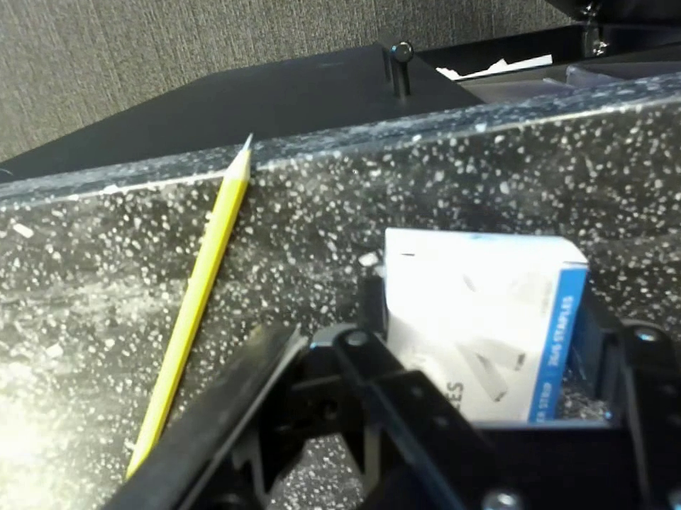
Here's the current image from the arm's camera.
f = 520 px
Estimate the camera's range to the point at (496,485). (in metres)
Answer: 0.070 metres.
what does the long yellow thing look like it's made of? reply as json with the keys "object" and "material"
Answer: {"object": "pencil", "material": "wood"}
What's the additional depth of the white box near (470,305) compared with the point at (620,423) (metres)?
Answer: 0.055 metres.
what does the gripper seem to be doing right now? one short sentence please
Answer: it seems to be grasping a small box of staples.
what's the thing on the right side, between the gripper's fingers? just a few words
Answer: a white and blue staples box
